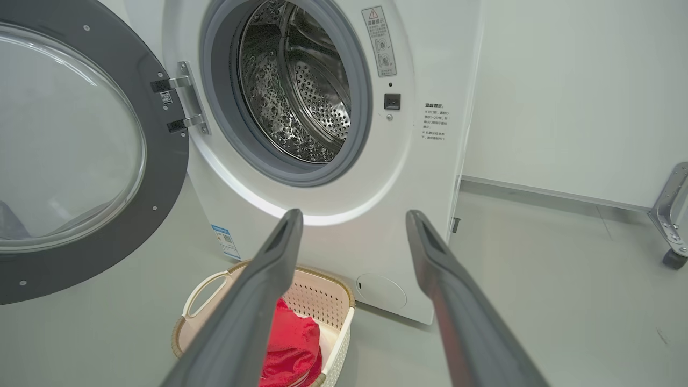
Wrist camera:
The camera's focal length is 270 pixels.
[INFO] camera range to the point at <174, 61>: 18.2 inches
[INFO] camera range to the point at <441, 301>: 2.9 inches
[INFO] camera range to the point at <206, 195>: 24.2 inches
[INFO] camera range to the point at <605, 316>: 21.0 inches
[INFO] camera range to the point at <540, 22>: 24.6 inches
[INFO] camera range to the point at <114, 276>: 28.8 inches
[INFO] measured depth of the point at <143, 231>: 17.8 inches
[INFO] the point at <605, 316> distance from the point at <441, 301>: 29.1 inches
